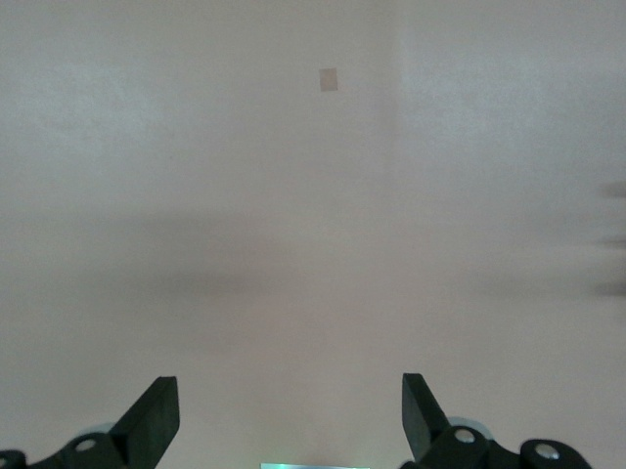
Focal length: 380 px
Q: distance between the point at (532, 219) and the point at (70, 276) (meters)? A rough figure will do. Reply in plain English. Roughly 0.72 meters.
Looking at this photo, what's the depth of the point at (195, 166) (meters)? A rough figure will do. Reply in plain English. The camera is 0.56 meters from the point at (195, 166).
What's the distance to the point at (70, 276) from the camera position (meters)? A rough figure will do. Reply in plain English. Maybe 0.60 meters.
